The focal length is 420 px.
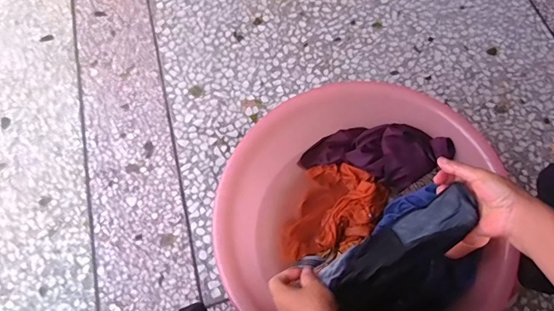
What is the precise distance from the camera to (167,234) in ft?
2.892

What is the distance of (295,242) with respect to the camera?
806mm

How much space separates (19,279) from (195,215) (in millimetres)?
332

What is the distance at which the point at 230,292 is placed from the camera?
25.65 inches

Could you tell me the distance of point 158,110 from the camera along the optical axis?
101.0cm

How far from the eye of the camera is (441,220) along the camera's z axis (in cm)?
50.1

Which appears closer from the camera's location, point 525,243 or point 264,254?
point 525,243

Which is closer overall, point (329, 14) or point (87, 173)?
point (87, 173)

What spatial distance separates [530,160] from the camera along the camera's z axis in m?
0.867

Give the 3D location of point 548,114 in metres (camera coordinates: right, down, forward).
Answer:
(0.660, -0.100, 0.916)

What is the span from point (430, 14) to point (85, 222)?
0.952 m

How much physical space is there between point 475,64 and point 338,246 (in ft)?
1.958

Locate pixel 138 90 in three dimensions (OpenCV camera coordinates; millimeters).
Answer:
(-309, -151, 1042)

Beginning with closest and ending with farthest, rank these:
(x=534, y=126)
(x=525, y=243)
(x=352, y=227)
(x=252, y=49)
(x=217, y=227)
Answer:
(x=525, y=243), (x=217, y=227), (x=352, y=227), (x=534, y=126), (x=252, y=49)

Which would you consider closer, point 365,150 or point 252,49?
point 365,150

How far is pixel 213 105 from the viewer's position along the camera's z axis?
100.4cm

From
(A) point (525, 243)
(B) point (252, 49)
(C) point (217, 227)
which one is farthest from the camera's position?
(B) point (252, 49)

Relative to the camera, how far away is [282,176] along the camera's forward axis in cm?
93.3

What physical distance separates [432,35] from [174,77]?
0.657 metres

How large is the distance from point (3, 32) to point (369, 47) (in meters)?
0.904

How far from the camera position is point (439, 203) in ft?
1.697

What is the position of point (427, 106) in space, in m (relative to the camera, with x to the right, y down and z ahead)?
(0.289, -0.094, 0.757)

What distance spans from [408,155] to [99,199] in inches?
24.94
